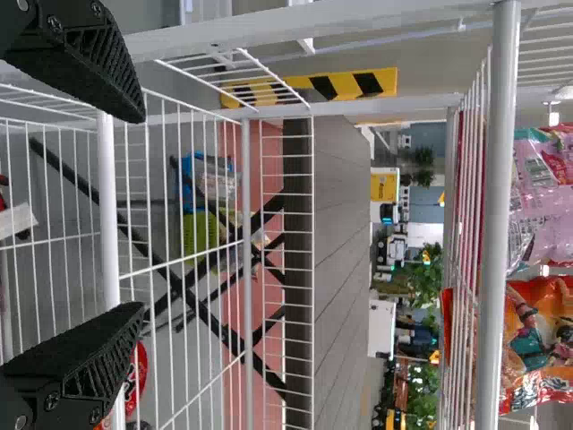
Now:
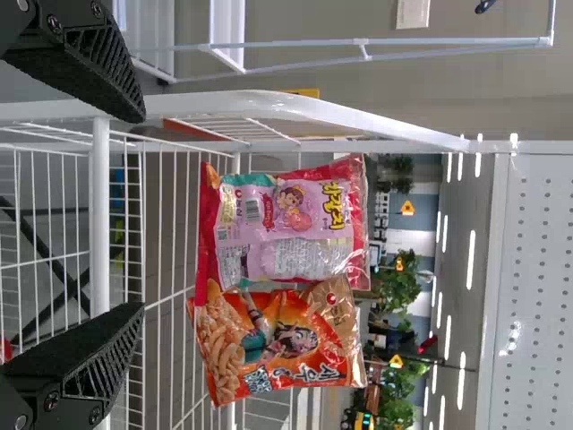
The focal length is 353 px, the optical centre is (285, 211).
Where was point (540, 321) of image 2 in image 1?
out of view
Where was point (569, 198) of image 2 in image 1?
out of view
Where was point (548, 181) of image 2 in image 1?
out of view
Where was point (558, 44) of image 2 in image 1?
out of view
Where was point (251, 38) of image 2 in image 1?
hidden
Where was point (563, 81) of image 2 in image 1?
out of view
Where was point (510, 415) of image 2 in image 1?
out of view
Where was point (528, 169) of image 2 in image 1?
out of view
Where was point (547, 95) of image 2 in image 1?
out of view
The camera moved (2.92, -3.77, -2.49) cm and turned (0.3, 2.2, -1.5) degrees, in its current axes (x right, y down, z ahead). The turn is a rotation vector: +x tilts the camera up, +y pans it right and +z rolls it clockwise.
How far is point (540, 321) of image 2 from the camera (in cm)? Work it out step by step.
Same point in image 1: out of view, so can't triangulate
Depth ≈ 41.2 cm
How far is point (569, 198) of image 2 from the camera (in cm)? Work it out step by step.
Same point in image 1: out of view, so can't triangulate
Depth ≈ 39.6 cm
